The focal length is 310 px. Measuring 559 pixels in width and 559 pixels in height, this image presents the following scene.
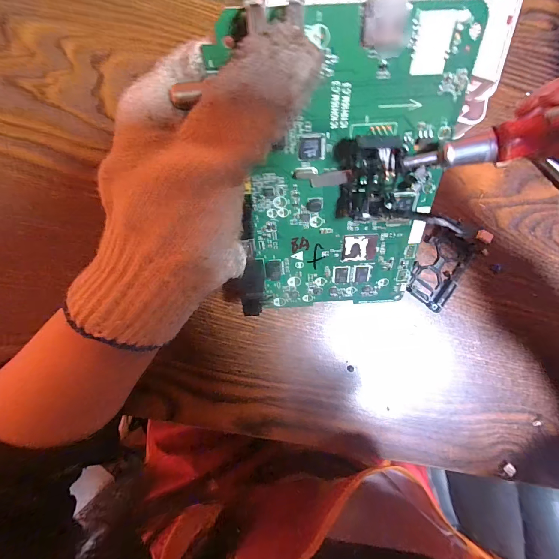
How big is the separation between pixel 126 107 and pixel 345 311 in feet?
0.625

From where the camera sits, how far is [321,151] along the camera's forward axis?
0.467 feet

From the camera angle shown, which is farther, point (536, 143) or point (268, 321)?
point (268, 321)

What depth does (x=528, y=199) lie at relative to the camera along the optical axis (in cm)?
25.4

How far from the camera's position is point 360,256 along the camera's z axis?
0.618ft

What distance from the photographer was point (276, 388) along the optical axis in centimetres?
24.2

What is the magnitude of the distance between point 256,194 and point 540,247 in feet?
0.823

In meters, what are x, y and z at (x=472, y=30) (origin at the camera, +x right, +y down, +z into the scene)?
(0.072, -0.092, 0.109)

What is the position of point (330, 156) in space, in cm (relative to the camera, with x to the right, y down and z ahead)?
(2.4, -5.8, 14.4)

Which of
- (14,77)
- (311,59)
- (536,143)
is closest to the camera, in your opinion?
(311,59)

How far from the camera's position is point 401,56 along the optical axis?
4.55 inches

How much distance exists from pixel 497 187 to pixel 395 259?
0.144m

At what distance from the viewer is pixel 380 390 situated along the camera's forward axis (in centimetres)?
24.6

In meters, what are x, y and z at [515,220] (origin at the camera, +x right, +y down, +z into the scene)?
(0.200, -0.050, 0.254)

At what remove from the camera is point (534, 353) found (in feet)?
0.832

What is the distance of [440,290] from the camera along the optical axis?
246 millimetres

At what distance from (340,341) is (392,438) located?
84 millimetres

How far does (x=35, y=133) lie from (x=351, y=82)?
9.38 inches

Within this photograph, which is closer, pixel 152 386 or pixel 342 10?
pixel 342 10

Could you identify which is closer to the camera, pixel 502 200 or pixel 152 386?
pixel 152 386

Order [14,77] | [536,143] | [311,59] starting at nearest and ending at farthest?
[311,59] < [536,143] < [14,77]

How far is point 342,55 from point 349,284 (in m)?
0.131

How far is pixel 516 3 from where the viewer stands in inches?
8.50
